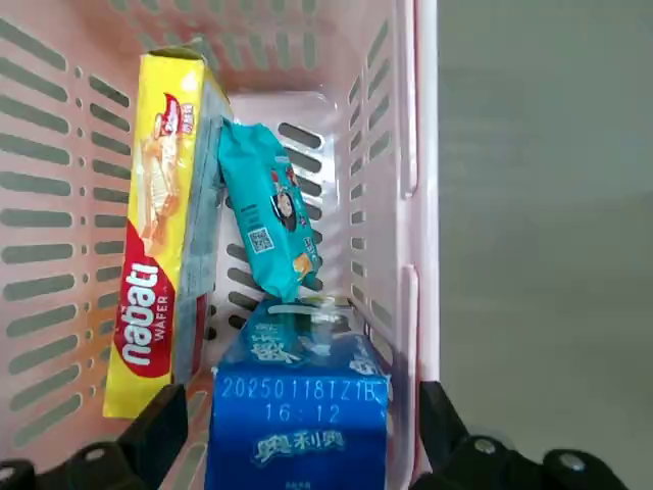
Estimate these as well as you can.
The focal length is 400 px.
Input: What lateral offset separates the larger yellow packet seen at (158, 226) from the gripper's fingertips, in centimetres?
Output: 7.9cm to the left
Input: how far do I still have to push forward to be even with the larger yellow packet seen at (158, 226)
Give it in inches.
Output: approximately 2.2in
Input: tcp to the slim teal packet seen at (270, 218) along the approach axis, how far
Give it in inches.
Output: approximately 4.2in
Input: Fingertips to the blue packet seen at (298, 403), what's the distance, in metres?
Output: approximately 0.027m
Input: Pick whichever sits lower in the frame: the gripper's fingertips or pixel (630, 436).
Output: pixel (630, 436)
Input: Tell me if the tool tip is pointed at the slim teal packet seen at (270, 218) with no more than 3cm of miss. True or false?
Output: false
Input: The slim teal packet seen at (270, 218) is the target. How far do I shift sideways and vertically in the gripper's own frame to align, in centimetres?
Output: 2.9cm to the left, 6.1cm up
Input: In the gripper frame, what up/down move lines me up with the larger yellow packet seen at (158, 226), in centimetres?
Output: 5.9cm up
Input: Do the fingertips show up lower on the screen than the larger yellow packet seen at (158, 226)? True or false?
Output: true
